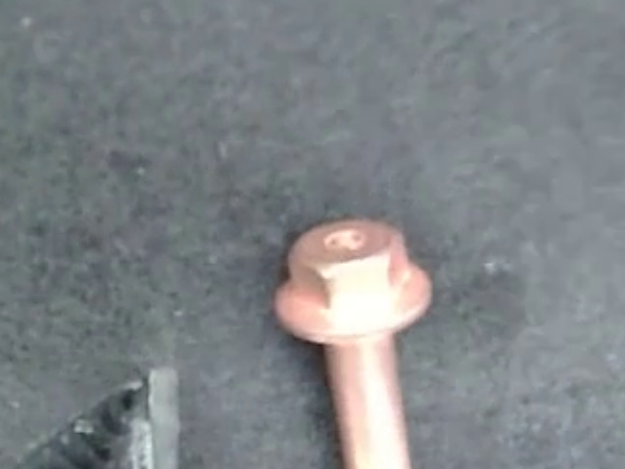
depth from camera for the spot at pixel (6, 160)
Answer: ~116mm.
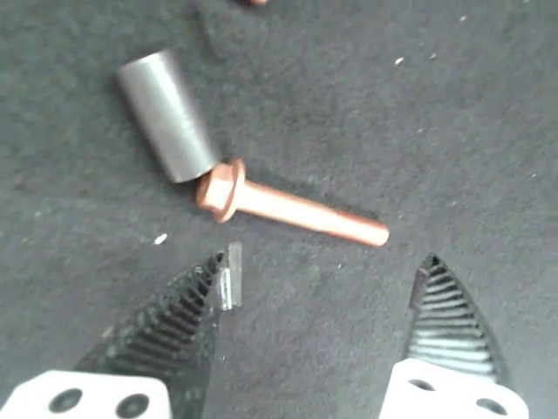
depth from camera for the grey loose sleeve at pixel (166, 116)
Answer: ~123mm.
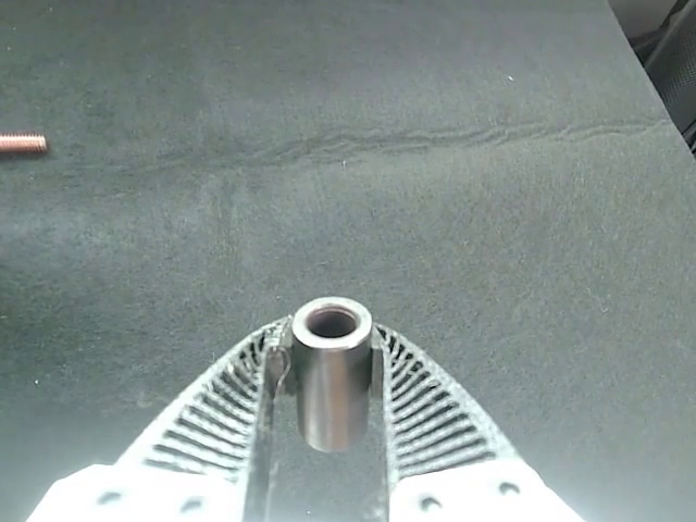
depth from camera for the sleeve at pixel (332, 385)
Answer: ~123mm.
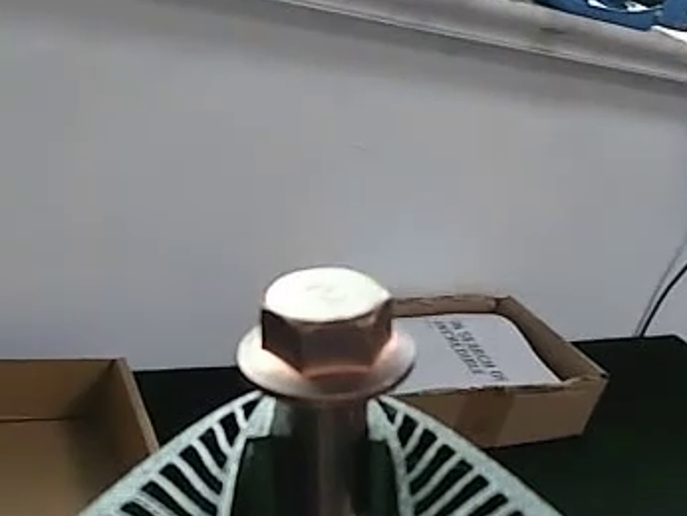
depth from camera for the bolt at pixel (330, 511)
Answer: ~121mm.
